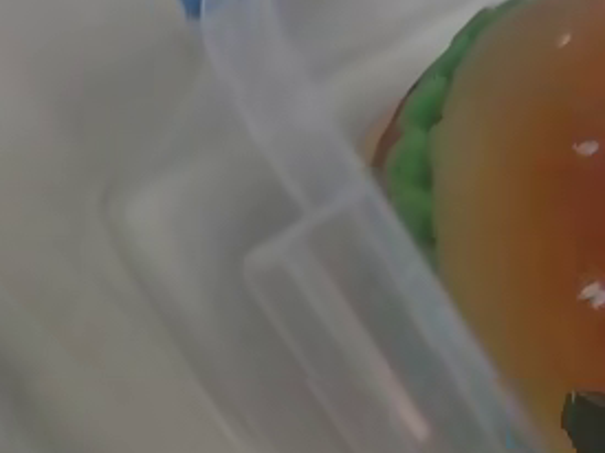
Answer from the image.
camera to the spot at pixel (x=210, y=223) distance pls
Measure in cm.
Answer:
16.0 centimeters
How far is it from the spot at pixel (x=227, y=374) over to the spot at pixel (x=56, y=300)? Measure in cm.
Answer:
3.3 centimeters
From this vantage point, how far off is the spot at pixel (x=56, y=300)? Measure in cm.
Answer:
14.4 centimeters
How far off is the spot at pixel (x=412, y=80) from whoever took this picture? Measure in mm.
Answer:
191 millimeters
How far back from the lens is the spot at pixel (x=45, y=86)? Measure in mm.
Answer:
155 millimeters
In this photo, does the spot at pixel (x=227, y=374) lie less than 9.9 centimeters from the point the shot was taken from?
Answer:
no
